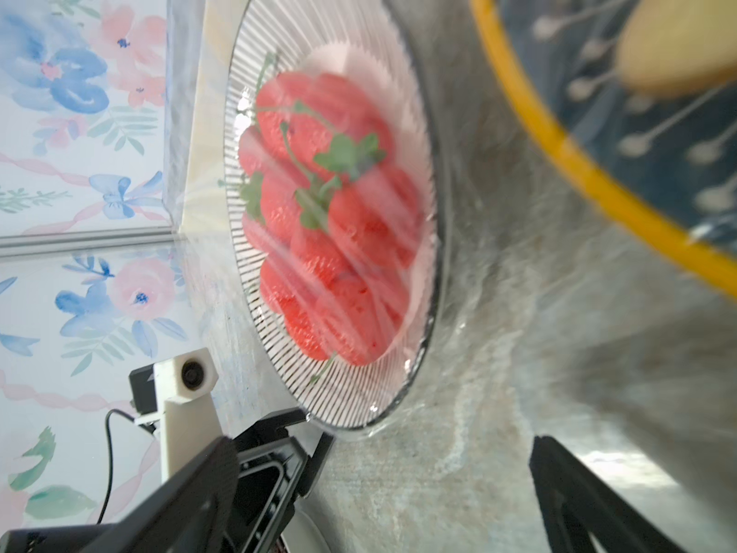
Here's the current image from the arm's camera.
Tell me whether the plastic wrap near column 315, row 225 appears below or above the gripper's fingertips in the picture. In the picture, the plastic wrap near column 315, row 225 is above the gripper's fingertips.
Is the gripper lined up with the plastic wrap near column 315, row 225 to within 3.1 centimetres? No
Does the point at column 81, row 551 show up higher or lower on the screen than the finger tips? The point at column 81, row 551 is lower in the shot.
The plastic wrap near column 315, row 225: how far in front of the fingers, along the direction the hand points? I'd say 71 millimetres.
